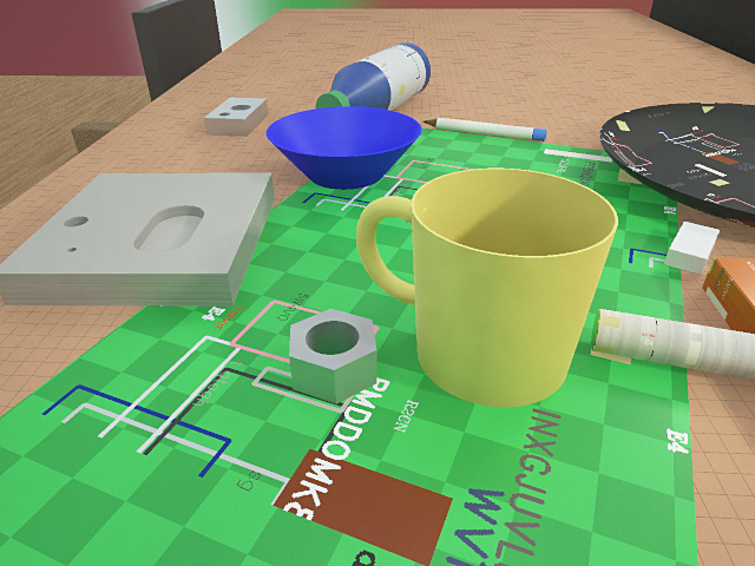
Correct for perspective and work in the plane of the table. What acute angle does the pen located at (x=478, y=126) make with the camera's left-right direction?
roughly 22 degrees

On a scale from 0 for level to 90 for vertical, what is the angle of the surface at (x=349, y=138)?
roughly 51 degrees

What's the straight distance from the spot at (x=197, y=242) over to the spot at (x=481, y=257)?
roughly 7.5in

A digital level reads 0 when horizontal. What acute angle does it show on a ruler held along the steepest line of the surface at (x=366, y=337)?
roughly 0 degrees

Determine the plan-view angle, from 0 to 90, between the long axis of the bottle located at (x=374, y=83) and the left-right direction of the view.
roughly 63 degrees

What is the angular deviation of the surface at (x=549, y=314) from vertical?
roughly 4 degrees

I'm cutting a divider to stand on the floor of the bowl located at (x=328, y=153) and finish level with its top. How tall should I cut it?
roughly 1.4in

